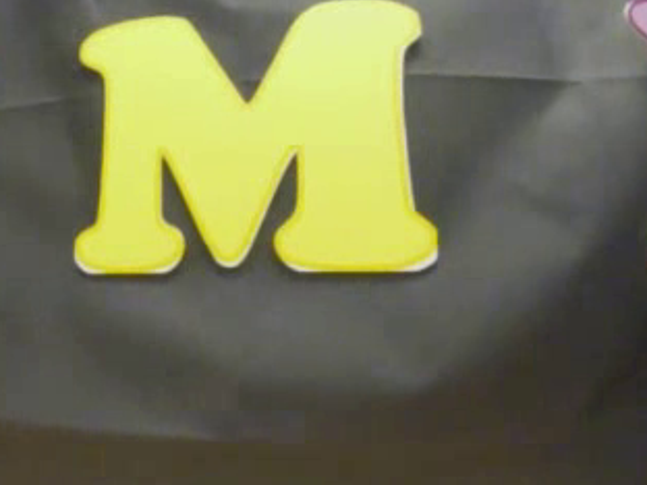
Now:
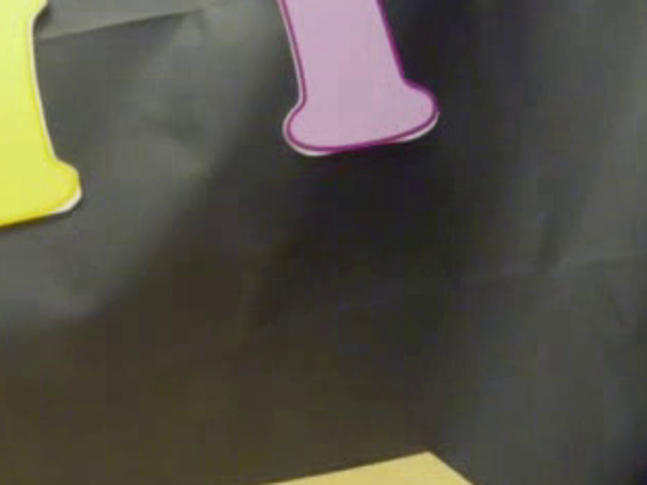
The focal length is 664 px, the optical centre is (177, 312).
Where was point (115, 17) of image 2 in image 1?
[481, 68]
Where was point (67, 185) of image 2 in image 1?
[424, 243]
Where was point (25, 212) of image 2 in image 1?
[370, 263]
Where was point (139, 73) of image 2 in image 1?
[510, 138]
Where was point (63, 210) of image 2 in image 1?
[413, 269]
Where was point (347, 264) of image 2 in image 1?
out of view
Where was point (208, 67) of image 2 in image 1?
[587, 148]
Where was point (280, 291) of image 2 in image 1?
[610, 391]
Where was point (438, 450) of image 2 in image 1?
out of view
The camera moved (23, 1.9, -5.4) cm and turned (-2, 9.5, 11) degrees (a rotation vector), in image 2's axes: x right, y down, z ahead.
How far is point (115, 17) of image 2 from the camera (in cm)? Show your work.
In image 1: (481, 68)
Lens distortion: too large to triangulate
Depth ≈ 66.5 cm
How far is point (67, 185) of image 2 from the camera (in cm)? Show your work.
In image 1: (424, 243)
Lens distortion: too large to triangulate
Depth ≈ 67.8 cm
